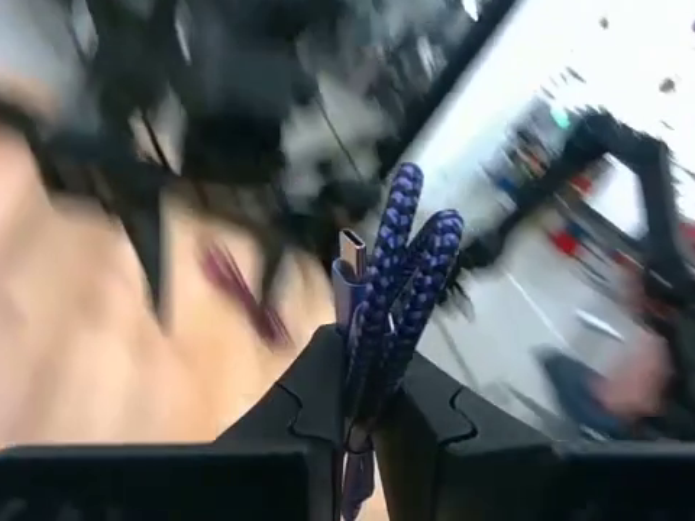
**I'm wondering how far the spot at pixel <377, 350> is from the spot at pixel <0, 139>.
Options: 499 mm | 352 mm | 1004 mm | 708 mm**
708 mm

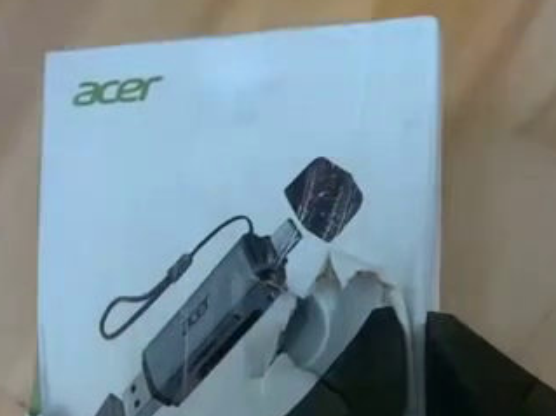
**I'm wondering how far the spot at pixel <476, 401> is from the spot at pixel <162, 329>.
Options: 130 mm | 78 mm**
78 mm

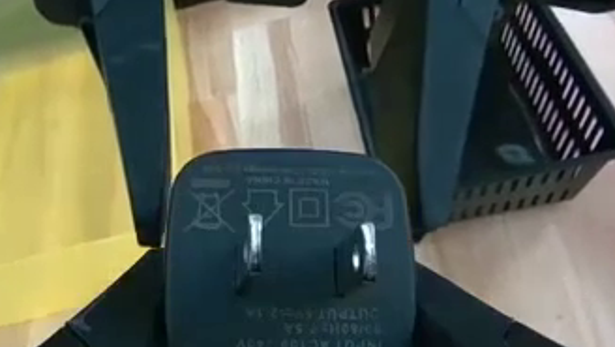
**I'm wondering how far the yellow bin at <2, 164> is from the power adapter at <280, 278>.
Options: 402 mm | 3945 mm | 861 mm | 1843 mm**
402 mm

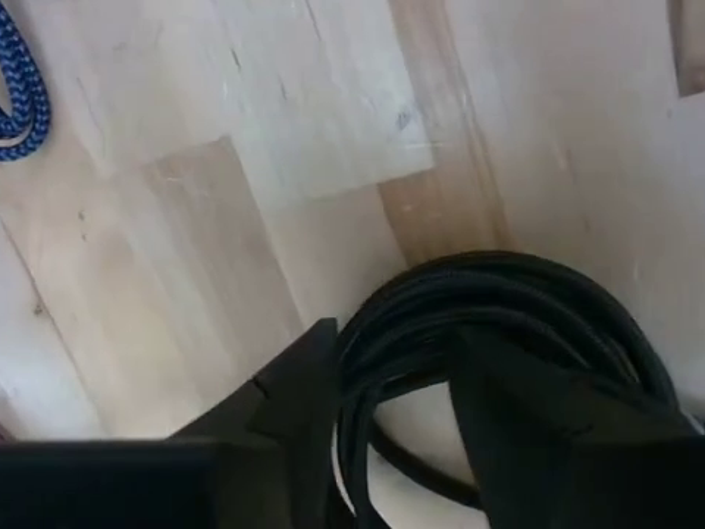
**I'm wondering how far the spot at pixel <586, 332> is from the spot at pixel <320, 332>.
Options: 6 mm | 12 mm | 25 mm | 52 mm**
52 mm

